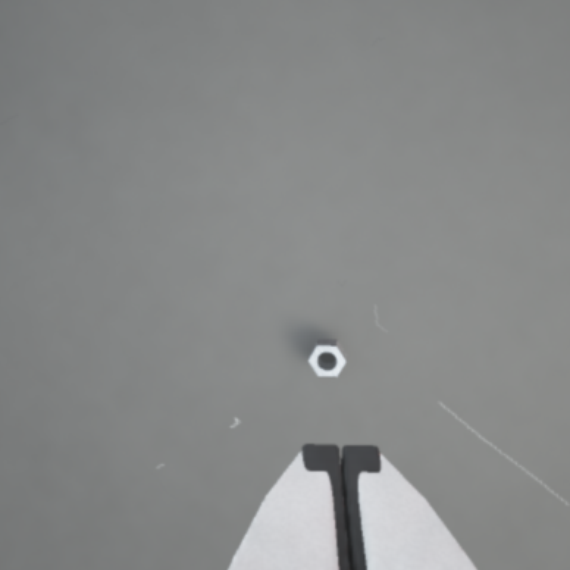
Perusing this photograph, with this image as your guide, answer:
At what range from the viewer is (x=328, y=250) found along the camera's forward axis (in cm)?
18.4

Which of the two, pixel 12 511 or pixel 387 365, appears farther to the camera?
pixel 12 511

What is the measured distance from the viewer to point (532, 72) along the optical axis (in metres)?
0.154

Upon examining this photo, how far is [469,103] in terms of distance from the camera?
6.30 inches

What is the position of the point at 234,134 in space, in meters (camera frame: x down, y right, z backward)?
(-0.057, -0.019, -0.176)

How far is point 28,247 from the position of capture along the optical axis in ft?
0.669

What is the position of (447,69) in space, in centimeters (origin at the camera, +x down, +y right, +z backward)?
(-7.4, 5.6, -15.8)

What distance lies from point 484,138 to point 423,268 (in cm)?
5.1

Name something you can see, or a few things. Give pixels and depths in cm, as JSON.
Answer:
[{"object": "nut", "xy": [323, 366], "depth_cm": 19.4}]

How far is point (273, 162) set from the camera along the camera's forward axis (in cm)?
17.7

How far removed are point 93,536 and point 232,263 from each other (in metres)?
0.160

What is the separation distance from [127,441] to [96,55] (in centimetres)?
16.5

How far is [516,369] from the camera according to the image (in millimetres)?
186

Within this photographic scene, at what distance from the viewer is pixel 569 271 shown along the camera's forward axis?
0.563 feet

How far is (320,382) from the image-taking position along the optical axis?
20.1cm

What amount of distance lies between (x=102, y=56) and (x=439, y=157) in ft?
0.428
